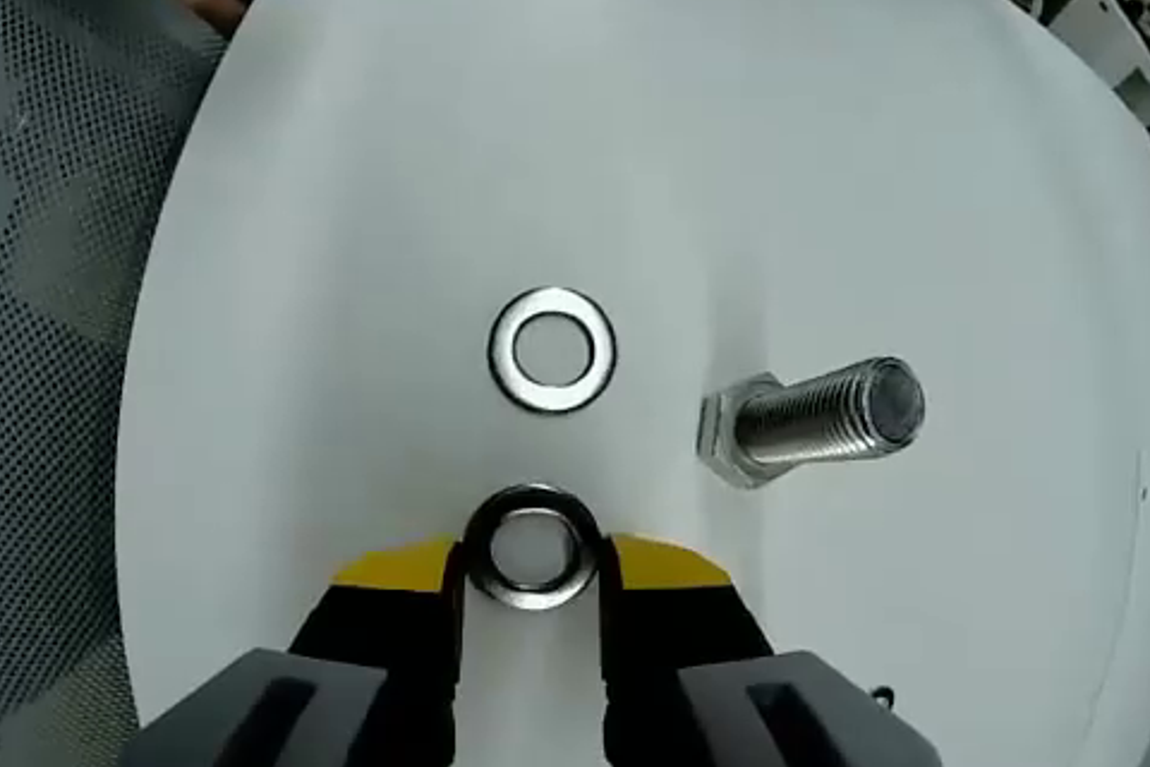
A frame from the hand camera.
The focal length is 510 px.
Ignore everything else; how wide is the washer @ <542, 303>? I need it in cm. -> 3.5 cm.
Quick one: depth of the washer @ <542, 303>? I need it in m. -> 0.144 m.
